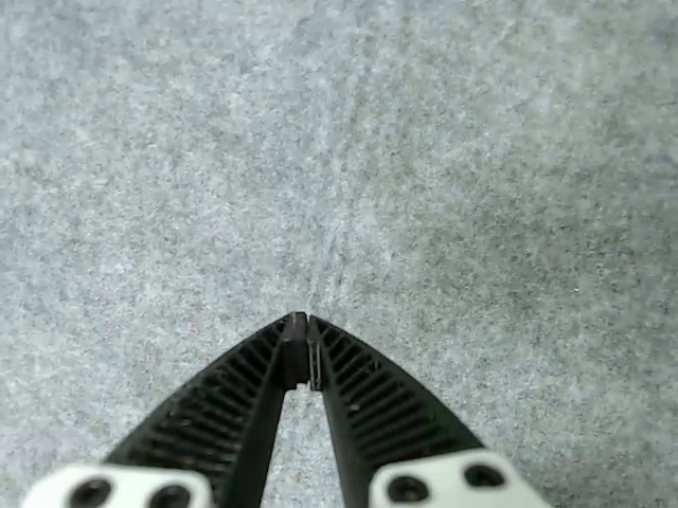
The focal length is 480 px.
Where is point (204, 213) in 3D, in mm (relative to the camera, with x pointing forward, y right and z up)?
(188, -47, 14)

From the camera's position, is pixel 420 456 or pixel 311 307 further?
pixel 311 307

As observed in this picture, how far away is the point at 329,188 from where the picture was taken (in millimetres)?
180

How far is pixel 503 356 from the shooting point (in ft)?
0.58

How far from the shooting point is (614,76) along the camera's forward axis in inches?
6.34

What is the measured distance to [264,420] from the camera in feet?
0.33

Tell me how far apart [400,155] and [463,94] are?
2.9cm

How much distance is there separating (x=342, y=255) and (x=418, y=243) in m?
0.03

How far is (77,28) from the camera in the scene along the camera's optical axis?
186 millimetres

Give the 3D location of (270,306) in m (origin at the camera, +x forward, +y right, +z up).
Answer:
(0.189, -0.022, -0.023)

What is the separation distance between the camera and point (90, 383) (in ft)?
0.67

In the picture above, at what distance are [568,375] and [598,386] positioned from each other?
0.035 feet

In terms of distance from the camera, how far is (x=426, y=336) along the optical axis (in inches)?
7.15

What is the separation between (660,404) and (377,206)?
0.12 meters

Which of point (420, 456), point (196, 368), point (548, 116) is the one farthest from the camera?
point (196, 368)

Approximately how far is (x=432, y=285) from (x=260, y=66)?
0.10 m

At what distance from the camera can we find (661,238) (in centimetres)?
16.5

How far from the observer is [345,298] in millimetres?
184

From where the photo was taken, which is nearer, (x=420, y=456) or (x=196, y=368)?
(x=420, y=456)

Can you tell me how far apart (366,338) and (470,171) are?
73mm

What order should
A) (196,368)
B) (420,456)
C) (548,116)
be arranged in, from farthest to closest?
(196,368) → (548,116) → (420,456)

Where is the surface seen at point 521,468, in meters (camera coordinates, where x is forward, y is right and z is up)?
(0.180, 0.073, -0.082)

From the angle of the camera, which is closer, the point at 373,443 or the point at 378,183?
the point at 373,443
